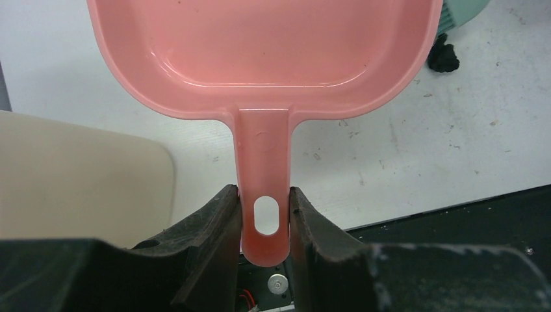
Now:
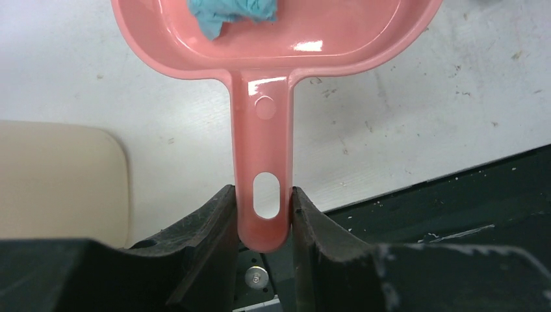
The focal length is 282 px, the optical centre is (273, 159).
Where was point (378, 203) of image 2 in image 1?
[384, 227]
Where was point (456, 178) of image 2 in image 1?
[446, 212]
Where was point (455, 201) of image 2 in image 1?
[445, 230]
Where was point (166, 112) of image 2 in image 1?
[215, 134]
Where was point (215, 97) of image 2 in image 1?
hidden
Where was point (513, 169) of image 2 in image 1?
[489, 208]
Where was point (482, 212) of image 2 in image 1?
[465, 241]
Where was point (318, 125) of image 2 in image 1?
[342, 159]
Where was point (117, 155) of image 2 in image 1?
[168, 166]
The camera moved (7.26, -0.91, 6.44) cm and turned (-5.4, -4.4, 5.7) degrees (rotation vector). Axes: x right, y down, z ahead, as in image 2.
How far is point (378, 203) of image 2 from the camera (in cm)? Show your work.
Match in image 1: (384, 227)
Lens distortion: small
With the camera's turn undone = (384, 227) rotated by (5.4, 4.4, -5.7) degrees = (413, 189)
Parallax in x = 413 - 378 = 35 px
Pixels from centre = 413 - 273 = 140 px
Depth = (focal length × move right - pixels from centre × move ahead) / parallax = (282 × 7.26 - 140 × 6.44) / 35 = (2047.32 - 901.6) / 35 = 1145.72 / 35 = 32.7 cm
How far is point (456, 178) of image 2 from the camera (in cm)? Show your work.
Match in image 1: (446, 212)
Lens distortion: small
With the camera's turn undone = (446, 212) rotated by (5.4, 4.4, -5.7) degrees = (479, 168)
Parallax in x = 479 - 456 = 23 px
Pixels from centre = 479 - 273 = 206 px
Depth = (focal length × move right - pixels from centre × move ahead) / parallax = (282 × 7.26 - 206 × 6.44) / 23 = (2047.32 - 1326.64) / 23 = 720.68 / 23 = 31.3 cm
